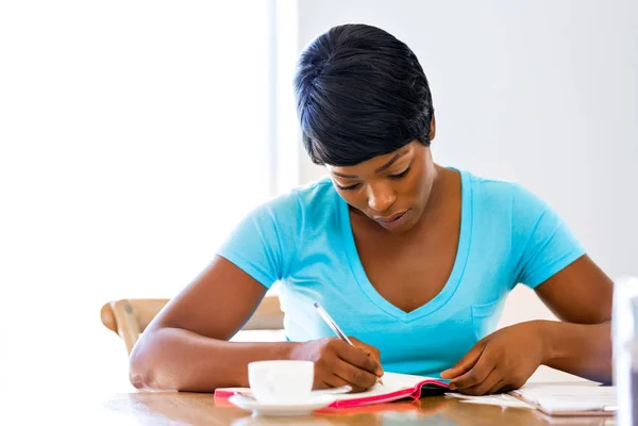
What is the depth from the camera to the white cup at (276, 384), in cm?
208.1
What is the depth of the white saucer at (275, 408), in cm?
208.1
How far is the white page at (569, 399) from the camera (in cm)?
219.0
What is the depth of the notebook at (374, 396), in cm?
223.2
